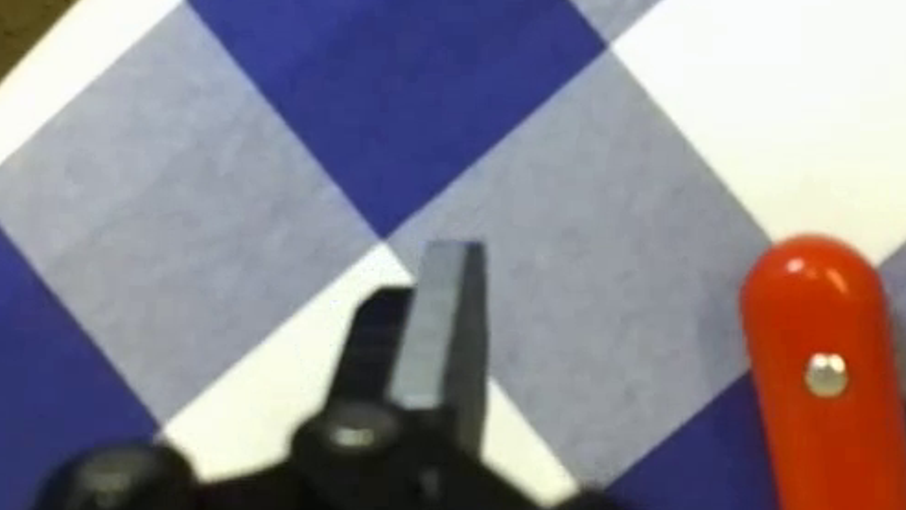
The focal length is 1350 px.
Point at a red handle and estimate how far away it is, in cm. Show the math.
Location: (811, 291)
Opposite edges: (764, 426), (900, 403)
Span in the image = √((900 − 764)² + (426 − 403)²) = 138 px
Real span ≈ 1.6 cm
Depth = focal length × real span / span in the image = 1350 × 1.6 / 138 = 15.7 cm
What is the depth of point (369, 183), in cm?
17.9
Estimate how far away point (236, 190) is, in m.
0.182
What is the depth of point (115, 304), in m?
0.184
